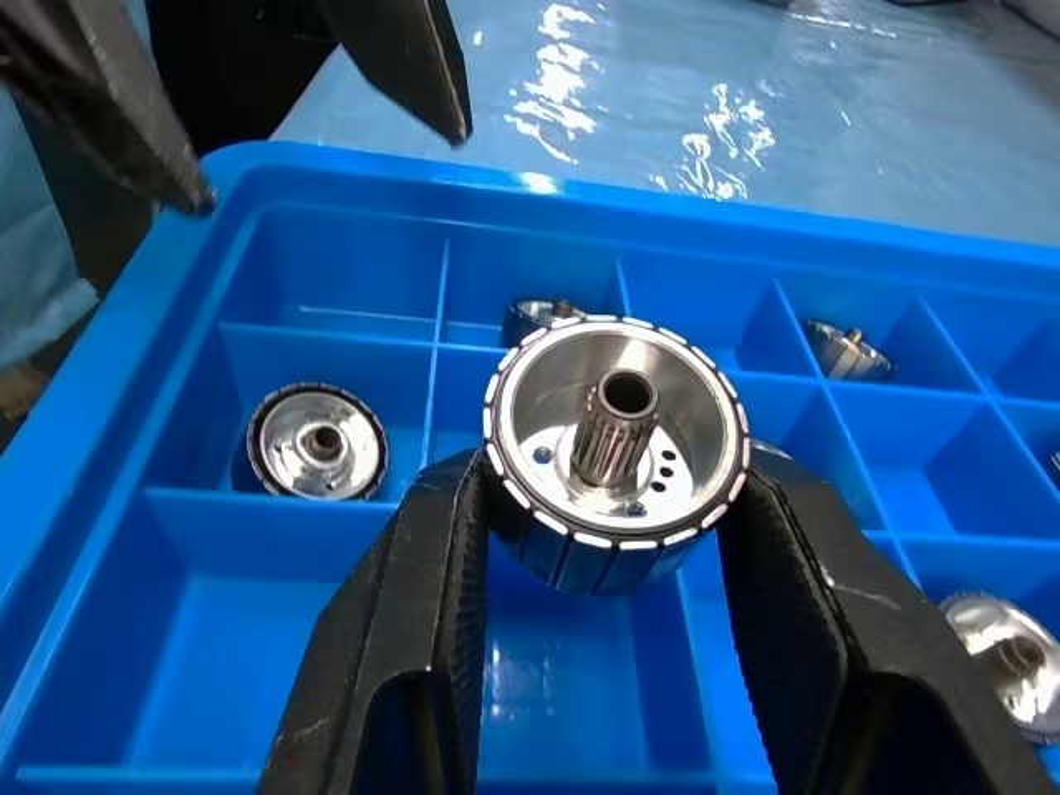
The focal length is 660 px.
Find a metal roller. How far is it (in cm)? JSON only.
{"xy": [618, 448], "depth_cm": 8.3}
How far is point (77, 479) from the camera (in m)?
0.110
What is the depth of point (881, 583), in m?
0.065
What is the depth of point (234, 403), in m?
0.166
